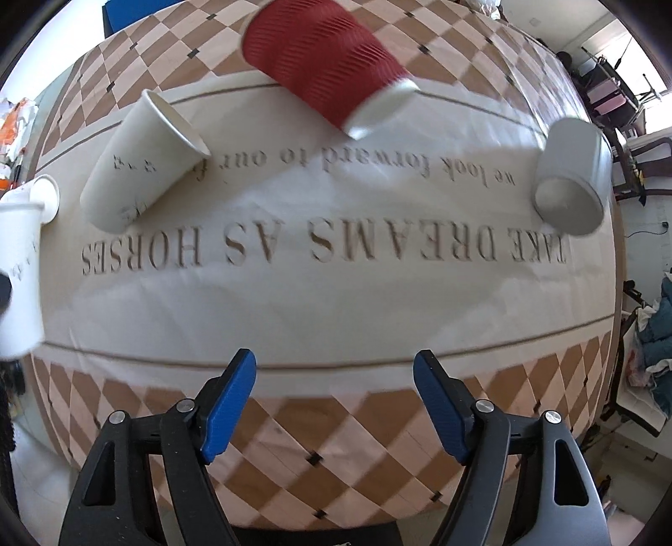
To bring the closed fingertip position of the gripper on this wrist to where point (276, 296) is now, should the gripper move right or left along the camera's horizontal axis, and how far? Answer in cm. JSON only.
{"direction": "left", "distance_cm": 3.8}

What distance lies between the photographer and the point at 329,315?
17.1 cm

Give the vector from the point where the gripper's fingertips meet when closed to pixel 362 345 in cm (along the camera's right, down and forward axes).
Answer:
(1.8, 0.5, 4.4)

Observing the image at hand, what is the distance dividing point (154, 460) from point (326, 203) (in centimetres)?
28.0

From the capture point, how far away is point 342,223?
0.555 ft

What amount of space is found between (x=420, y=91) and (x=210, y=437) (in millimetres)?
267

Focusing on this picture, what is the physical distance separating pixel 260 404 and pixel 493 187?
10.01 inches

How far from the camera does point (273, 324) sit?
0.550ft

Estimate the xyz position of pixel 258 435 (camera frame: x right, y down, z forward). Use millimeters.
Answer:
(-58, 116, 169)

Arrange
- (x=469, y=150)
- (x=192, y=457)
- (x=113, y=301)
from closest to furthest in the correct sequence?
1. (x=192, y=457)
2. (x=113, y=301)
3. (x=469, y=150)

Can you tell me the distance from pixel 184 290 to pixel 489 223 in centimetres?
24.0

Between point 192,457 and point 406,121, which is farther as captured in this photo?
point 406,121

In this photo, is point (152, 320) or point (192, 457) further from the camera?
point (152, 320)

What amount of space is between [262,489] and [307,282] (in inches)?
7.46

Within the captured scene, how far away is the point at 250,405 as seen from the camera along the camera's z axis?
16.8cm

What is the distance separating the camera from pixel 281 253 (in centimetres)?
16.6

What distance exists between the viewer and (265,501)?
0.559ft

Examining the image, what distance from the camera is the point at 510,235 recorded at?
0.595 ft

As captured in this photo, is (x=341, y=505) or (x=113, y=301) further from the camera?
(x=341, y=505)

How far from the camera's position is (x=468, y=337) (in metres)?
0.180

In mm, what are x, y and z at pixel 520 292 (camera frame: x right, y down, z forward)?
(163, 7, 184)

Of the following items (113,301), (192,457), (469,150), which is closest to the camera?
(192,457)

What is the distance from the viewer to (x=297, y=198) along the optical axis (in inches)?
6.54

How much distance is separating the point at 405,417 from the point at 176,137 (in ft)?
0.784

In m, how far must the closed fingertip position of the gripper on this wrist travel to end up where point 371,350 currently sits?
0.052

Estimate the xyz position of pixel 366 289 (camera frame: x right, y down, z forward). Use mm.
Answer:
(21, 3, 172)

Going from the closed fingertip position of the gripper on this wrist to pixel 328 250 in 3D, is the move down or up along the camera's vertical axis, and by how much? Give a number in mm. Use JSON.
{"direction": "up", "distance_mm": 59}
